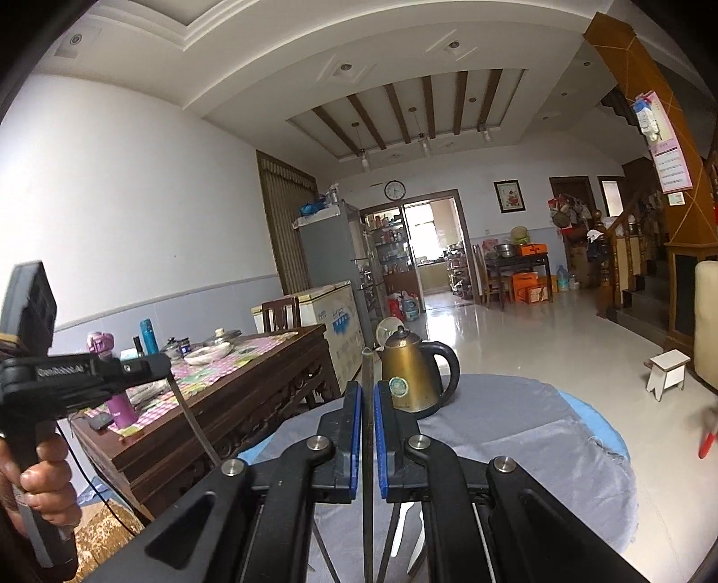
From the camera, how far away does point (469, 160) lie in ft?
13.106

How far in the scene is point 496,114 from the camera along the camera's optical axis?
2.732 m

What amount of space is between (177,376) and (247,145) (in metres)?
2.649

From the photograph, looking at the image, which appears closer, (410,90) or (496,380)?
(496,380)

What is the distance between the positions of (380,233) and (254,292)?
3025mm

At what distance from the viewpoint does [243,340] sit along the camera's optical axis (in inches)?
46.82

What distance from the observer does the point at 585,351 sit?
5.824ft

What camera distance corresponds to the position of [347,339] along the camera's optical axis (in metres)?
2.554

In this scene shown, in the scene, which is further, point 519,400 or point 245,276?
point 245,276

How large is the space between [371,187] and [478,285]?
255.5 cm

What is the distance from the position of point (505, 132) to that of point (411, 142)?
5.186 feet

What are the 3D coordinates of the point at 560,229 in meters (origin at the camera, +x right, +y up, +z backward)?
(3.492, 1.552, -3.818)

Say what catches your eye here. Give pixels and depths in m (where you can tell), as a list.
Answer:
- slim metal utensil (368, 386)
- grey cloth (530, 431): 0.473 m

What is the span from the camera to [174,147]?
1419 mm

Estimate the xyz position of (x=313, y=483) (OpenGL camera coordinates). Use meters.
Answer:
(-0.014, -0.047, -0.067)

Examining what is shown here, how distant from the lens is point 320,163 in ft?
12.051

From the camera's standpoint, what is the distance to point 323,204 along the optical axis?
3.120 m

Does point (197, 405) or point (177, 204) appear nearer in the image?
point (197, 405)
